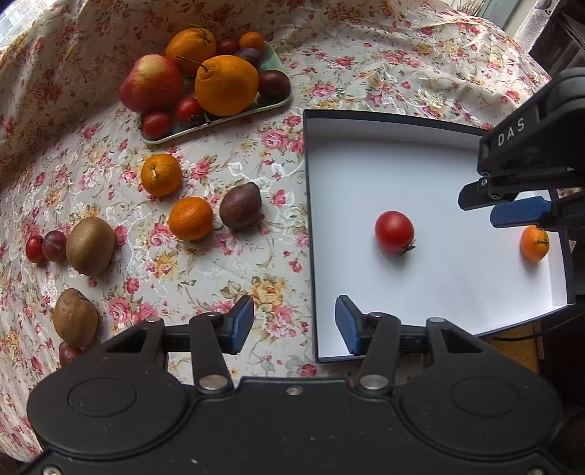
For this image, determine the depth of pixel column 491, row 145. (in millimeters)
100 millimeters

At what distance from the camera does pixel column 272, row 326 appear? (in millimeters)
222 millimeters

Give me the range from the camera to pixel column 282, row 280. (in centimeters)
23.3 centimeters

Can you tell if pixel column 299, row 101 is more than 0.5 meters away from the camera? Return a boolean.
false

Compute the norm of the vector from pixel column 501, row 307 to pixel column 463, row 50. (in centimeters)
41.3 centimeters

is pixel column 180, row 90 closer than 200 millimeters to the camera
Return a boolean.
false

